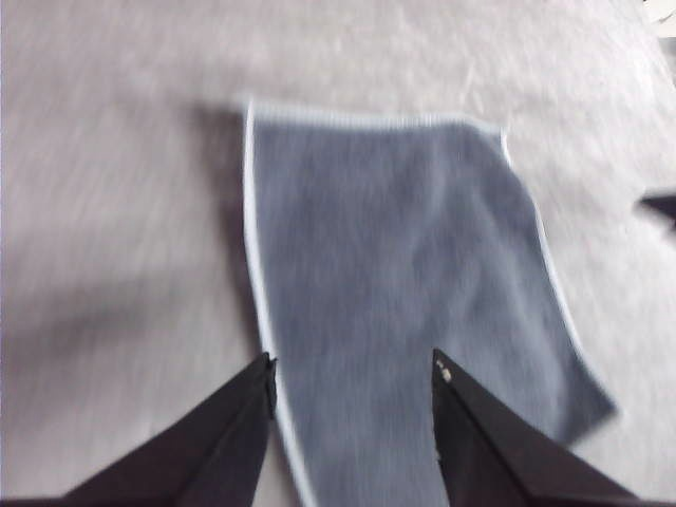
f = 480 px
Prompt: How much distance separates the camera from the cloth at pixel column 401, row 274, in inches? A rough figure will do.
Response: Roughly 10 inches.

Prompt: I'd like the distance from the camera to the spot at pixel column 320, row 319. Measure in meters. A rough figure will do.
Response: Roughly 0.22 meters.

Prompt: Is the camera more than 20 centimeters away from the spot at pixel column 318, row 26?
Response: Yes.

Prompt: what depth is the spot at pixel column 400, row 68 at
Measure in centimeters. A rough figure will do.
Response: Roughly 32 centimeters.

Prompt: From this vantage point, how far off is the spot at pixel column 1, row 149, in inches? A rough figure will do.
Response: Roughly 6 inches.

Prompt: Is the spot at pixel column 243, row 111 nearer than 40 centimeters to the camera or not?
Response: Yes.

